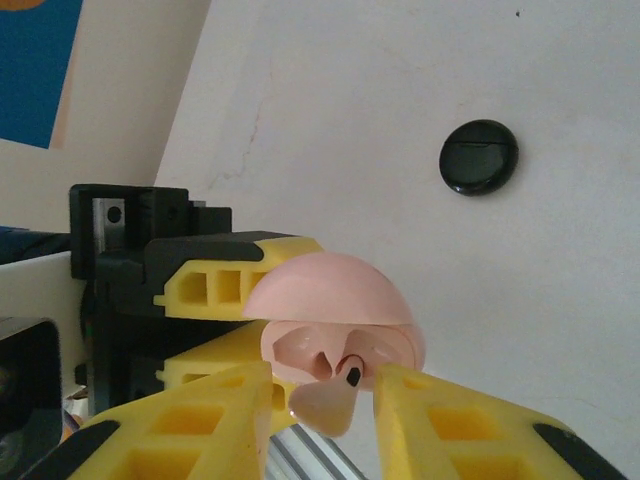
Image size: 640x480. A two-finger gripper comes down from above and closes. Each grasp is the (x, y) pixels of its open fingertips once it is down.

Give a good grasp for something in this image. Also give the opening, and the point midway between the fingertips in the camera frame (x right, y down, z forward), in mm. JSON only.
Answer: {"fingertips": [[446, 204], [520, 114]], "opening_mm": 72, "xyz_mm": [108, -52, 259]}

